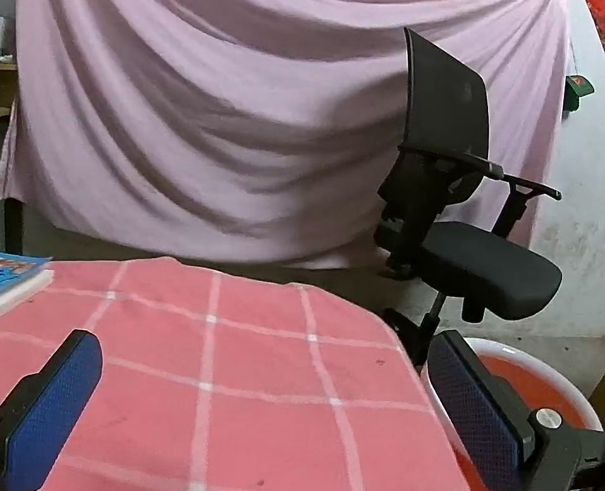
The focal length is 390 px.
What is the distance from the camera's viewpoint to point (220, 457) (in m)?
0.218

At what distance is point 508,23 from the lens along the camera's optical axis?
105.5 cm

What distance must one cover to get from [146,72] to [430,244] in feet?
2.759

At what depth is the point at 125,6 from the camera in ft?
2.700

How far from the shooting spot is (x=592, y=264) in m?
1.569

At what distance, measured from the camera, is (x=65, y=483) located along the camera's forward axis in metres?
0.159

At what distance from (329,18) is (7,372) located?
1.093m

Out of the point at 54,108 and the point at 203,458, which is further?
the point at 54,108

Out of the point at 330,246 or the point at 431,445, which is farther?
the point at 330,246

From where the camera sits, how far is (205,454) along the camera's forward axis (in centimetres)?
21.6

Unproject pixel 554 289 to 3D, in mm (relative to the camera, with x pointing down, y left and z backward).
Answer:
(119, -640, -830)

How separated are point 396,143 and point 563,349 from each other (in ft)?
4.639

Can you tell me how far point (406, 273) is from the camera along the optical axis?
0.833 m

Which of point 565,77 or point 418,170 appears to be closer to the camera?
point 418,170

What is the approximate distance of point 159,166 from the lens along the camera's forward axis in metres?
1.005

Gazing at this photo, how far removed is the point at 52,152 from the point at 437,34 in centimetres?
121.5

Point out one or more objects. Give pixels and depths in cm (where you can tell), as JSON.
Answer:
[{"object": "pink checked cloth", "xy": [196, 404], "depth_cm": 25.6}, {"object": "black office chair", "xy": [461, 227]}]

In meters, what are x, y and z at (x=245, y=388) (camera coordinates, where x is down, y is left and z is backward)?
(0.115, 0.043, -0.294)
